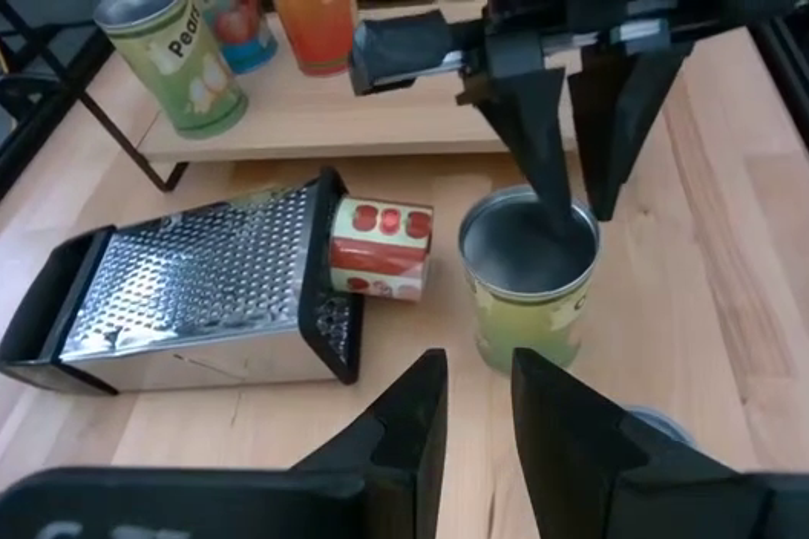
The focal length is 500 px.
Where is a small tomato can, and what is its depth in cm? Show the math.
Pixel: (380, 244)
Edge pixels: (329, 241), (429, 255)
Span in pixels = sqrt((429 - 329)**2 + (255 - 241)**2) = 101 px
Actual span ~ 6.0 cm
Depth = focal length * actual span / span in pixels = 500 * 6.0 / 101 = 29.7 cm
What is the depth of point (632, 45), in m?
0.199
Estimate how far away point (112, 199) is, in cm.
45.7
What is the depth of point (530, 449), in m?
0.089
